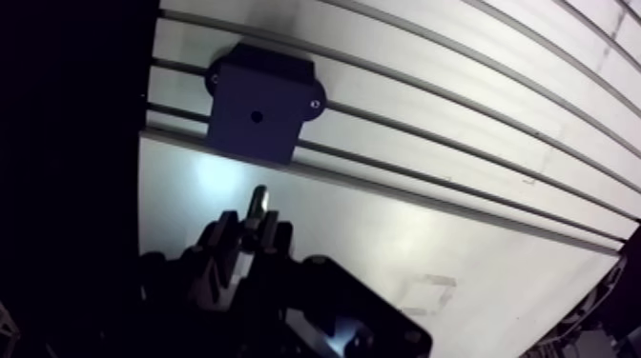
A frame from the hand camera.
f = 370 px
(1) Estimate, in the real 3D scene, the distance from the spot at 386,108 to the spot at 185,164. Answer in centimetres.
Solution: 21.9 centimetres
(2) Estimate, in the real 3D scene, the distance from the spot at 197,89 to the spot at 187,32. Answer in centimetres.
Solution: 5.9 centimetres
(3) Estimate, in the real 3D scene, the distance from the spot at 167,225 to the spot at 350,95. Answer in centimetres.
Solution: 26.7 centimetres
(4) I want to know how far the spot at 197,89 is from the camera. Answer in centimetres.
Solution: 34.0 centimetres
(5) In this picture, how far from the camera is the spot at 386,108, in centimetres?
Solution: 35.6 centimetres
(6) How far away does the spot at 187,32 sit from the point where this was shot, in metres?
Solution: 0.305 metres
